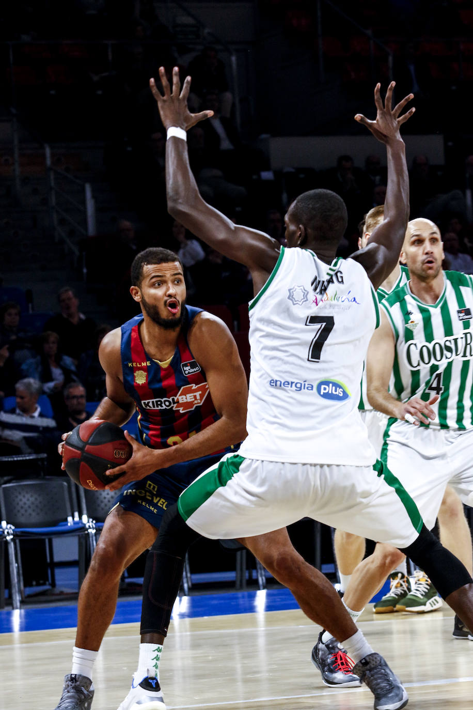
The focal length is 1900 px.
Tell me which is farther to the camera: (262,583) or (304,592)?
(262,583)

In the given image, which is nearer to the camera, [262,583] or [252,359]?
[252,359]

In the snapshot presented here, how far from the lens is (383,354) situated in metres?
9.28

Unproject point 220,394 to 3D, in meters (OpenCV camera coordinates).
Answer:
(-0.06, 0.15, 7.46)

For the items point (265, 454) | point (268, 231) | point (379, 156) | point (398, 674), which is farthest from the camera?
point (379, 156)

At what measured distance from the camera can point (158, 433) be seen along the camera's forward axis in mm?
7836

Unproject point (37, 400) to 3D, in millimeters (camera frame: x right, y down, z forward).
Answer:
(-1842, 419, 17583)

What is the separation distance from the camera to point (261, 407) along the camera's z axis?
619cm

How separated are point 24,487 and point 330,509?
29.4 feet

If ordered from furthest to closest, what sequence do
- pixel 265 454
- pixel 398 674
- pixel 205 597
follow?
pixel 205 597 → pixel 398 674 → pixel 265 454

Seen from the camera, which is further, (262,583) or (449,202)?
(449,202)

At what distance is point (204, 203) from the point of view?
6.15 metres

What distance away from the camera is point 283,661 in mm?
8961

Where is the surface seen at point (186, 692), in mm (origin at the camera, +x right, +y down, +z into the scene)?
(-204, 1364, 7674)

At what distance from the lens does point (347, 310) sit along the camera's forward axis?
246 inches

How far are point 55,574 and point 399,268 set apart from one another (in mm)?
7501

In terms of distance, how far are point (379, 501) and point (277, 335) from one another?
2.12 feet

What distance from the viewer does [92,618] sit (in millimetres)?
6897

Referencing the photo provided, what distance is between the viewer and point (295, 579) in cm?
696

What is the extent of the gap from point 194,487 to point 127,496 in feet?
3.67

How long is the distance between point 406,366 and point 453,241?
13879 mm

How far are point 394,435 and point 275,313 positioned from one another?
10.7ft

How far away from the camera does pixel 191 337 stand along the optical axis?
767cm
